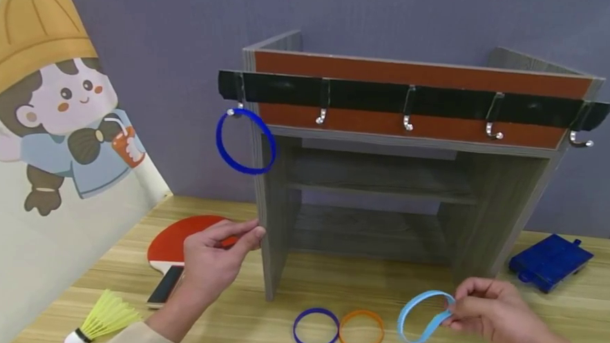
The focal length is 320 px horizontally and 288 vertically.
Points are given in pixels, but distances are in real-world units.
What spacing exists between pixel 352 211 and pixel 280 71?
44.5 centimetres

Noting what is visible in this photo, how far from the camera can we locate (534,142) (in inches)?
11.77

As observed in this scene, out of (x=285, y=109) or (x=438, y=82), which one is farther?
(x=285, y=109)

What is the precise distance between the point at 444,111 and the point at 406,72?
62 millimetres

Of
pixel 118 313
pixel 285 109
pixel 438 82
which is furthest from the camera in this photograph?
pixel 118 313

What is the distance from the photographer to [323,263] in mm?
566

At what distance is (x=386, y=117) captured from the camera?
12.23 inches

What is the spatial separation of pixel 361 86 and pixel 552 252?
21.06 inches

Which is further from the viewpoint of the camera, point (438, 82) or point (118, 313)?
point (118, 313)

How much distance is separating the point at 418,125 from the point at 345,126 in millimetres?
73

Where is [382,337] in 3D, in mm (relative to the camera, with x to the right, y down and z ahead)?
(109, 262, 438)

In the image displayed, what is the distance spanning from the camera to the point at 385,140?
0.336 m

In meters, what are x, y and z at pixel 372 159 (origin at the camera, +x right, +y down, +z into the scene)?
(0.128, -0.026, 0.602)

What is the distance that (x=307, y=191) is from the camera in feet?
2.391

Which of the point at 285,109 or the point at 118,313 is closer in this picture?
the point at 285,109

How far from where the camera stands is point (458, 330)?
0.351m

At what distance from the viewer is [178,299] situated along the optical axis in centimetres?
36.5

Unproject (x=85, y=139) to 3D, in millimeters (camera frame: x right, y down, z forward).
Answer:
(-345, -56, 557)

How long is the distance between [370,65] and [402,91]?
3.9 centimetres

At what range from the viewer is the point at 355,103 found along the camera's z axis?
0.308m

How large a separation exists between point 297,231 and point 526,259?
0.426 m

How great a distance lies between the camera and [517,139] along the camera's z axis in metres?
0.299

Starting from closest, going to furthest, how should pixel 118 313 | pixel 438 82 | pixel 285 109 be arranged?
pixel 438 82 < pixel 285 109 < pixel 118 313
